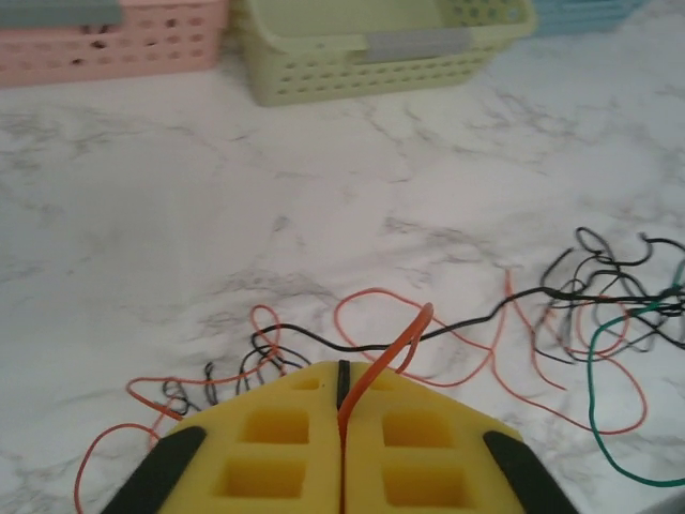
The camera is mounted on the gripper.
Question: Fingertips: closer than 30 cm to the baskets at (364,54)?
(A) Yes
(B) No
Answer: (A) Yes

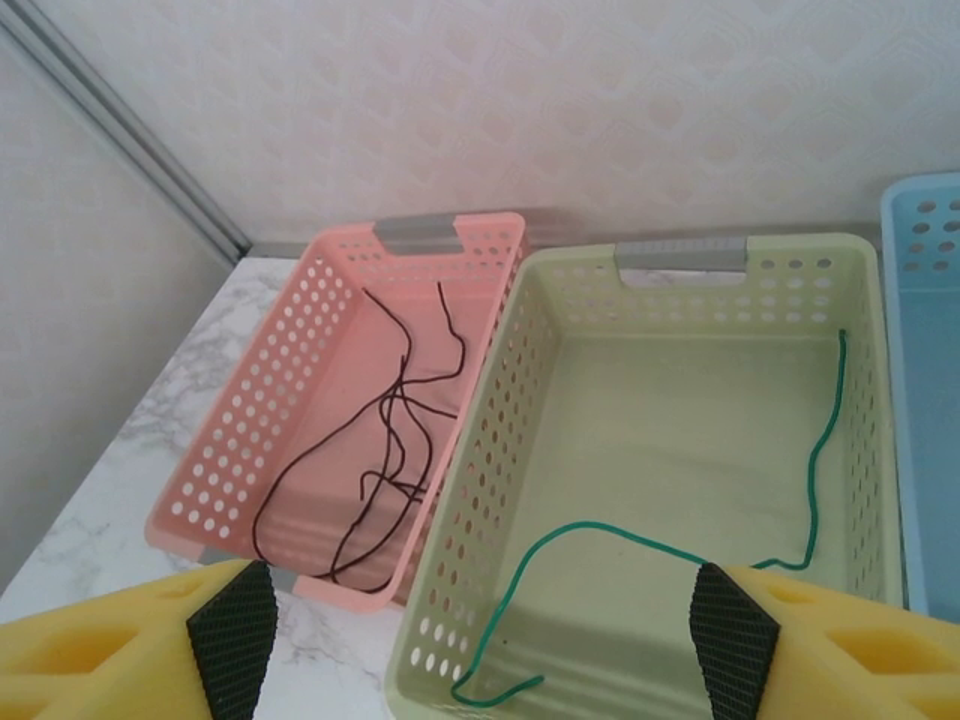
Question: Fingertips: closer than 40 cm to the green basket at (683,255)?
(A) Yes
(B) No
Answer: (A) Yes

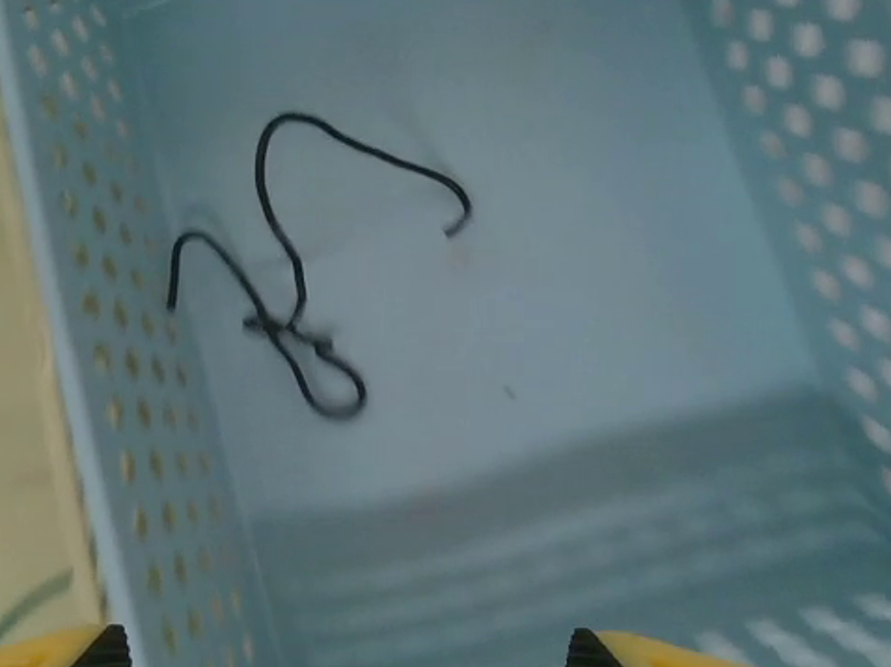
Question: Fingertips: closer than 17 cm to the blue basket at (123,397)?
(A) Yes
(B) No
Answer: (A) Yes

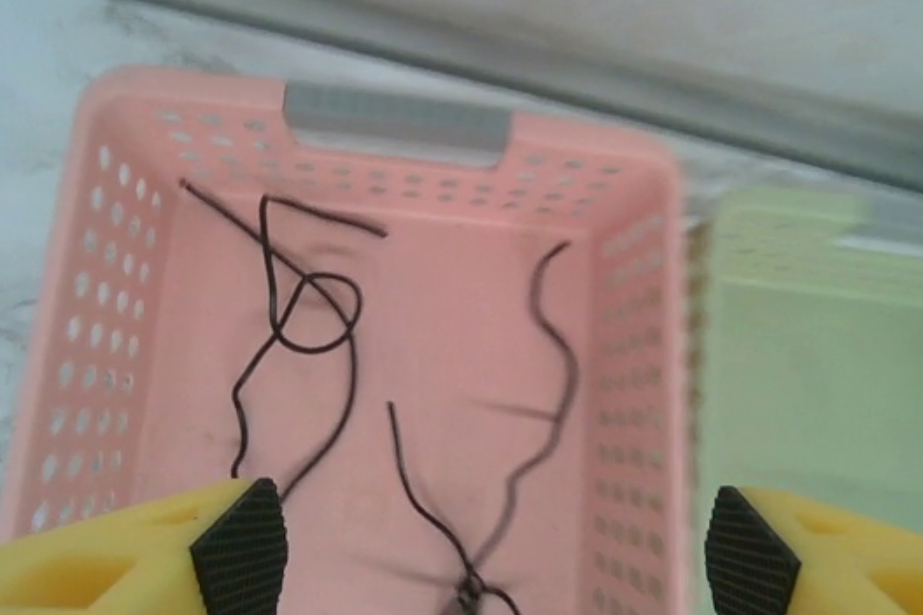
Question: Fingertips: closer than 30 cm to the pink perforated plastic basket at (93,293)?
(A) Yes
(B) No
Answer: (A) Yes

